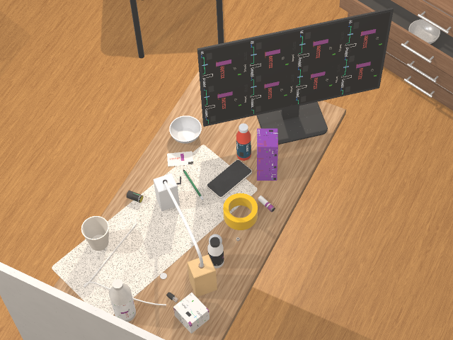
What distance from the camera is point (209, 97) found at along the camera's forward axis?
293.3 centimetres

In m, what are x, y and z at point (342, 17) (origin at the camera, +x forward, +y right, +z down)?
(4.451, 0.563, -0.742)

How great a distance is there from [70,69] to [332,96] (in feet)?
5.409

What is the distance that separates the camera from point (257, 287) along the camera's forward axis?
364.6 cm

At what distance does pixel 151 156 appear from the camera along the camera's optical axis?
3093 mm

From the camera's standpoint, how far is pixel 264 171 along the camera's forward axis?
2984mm

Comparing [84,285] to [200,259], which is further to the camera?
[84,285]

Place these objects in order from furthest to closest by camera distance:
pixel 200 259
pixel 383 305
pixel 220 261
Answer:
1. pixel 383 305
2. pixel 220 261
3. pixel 200 259

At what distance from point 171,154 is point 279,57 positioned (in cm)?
51.8

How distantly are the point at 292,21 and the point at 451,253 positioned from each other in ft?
4.653

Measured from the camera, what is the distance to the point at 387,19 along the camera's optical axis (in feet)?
9.321

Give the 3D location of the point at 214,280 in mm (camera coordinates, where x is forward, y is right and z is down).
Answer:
(2747, -35, 331)

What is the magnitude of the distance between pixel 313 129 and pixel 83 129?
1363 mm

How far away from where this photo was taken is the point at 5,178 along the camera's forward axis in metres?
3.972

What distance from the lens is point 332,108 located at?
3.188 m

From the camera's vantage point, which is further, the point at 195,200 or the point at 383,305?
the point at 383,305

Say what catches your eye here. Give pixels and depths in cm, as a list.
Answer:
- card (180, 159): 308.3 cm

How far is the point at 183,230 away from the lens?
9.605 ft
